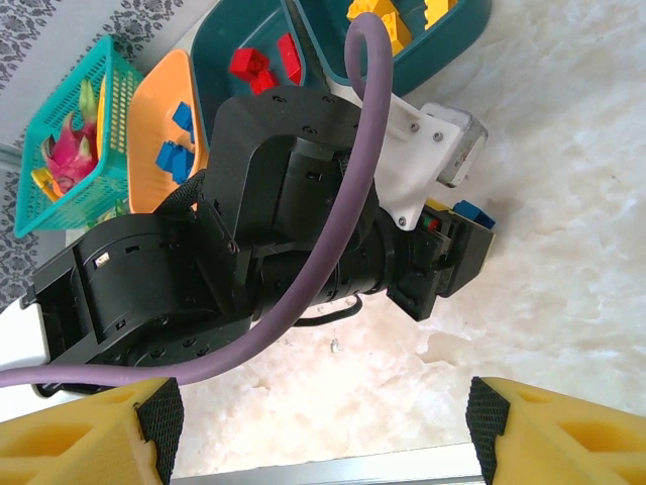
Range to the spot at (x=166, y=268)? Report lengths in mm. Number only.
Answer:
178
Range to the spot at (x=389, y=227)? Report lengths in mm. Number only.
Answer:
249
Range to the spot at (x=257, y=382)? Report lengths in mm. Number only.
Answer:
455
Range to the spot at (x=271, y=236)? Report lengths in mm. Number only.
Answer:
182
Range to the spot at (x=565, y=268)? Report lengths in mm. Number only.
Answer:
293
